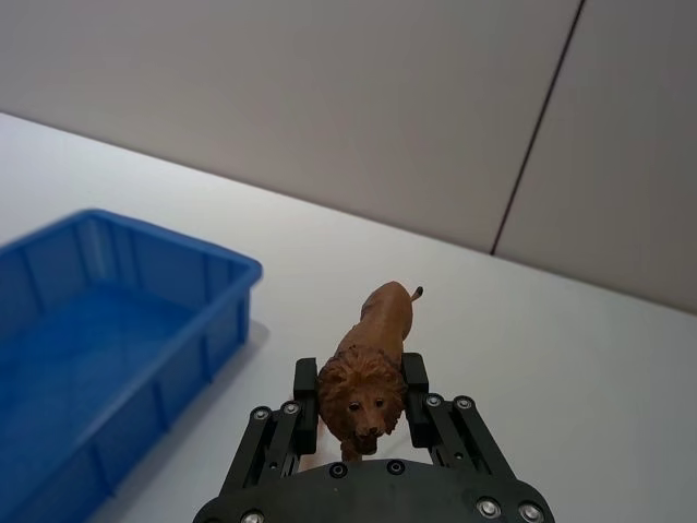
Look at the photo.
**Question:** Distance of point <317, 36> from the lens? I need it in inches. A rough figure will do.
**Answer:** approximately 20 in

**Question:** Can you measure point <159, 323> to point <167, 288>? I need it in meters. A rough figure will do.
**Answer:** approximately 0.03 m

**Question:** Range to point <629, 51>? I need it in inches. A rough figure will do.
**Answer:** approximately 16 in

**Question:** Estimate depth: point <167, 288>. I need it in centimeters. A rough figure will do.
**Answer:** approximately 38 cm

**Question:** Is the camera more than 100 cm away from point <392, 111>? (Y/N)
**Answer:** N

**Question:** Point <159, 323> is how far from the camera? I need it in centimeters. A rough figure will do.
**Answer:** approximately 36 cm

